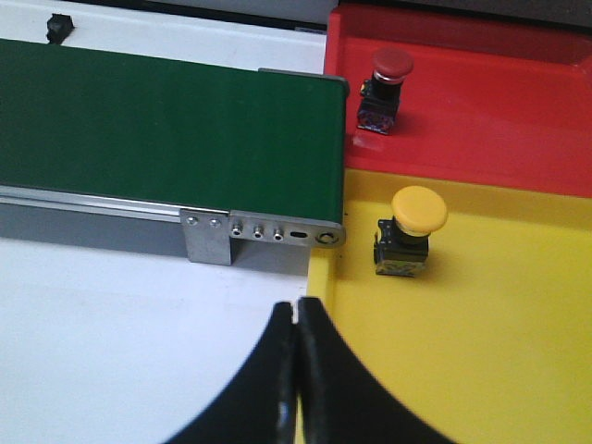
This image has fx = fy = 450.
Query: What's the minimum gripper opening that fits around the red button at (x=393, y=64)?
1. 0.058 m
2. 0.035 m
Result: 2
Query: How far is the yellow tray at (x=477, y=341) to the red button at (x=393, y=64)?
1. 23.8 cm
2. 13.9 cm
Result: 1
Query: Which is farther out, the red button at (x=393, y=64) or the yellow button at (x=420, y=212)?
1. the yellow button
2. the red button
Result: 2
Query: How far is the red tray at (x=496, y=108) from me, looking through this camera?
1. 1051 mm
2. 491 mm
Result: 2
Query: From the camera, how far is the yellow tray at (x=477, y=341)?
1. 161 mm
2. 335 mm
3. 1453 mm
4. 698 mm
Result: 2
